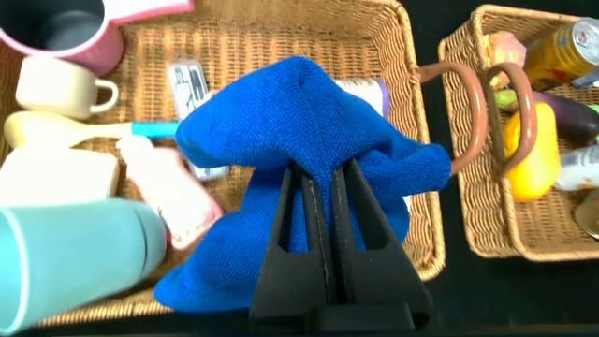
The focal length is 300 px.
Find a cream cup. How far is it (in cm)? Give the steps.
Position in the image: (56, 89)
Opposite edges: (63, 114), (73, 64)
Size in the image = √((73 - 63)² + (114 - 64)²) = 51 px
Real size ≈ 4.5 cm
Depth = focal length · real size / size in the image = 300 · 4.5 / 51 = 26.5 cm
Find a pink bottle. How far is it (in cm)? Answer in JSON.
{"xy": [173, 191], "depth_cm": 26.5}
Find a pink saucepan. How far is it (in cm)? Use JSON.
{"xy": [65, 27], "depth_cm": 28.4}
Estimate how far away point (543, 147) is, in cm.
34.2
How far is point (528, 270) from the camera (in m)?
0.38
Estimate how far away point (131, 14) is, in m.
0.27
